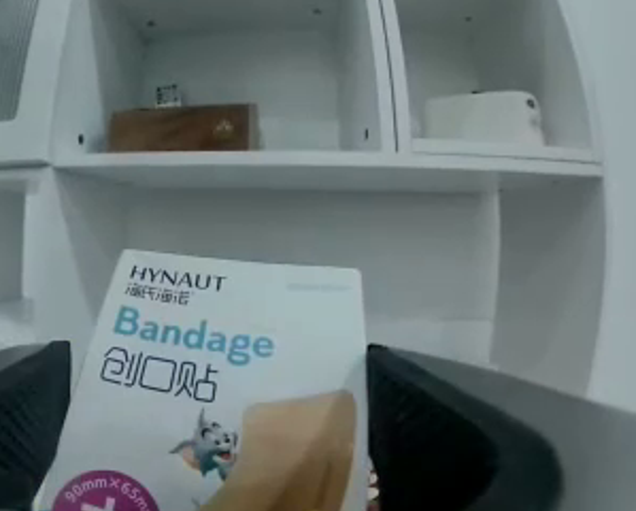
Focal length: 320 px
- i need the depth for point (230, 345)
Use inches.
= 3.5
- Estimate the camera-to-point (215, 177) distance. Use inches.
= 16.0
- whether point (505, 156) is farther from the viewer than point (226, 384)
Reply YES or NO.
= YES
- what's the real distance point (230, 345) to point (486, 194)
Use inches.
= 25.6
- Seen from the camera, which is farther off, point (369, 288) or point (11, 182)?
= point (369, 288)
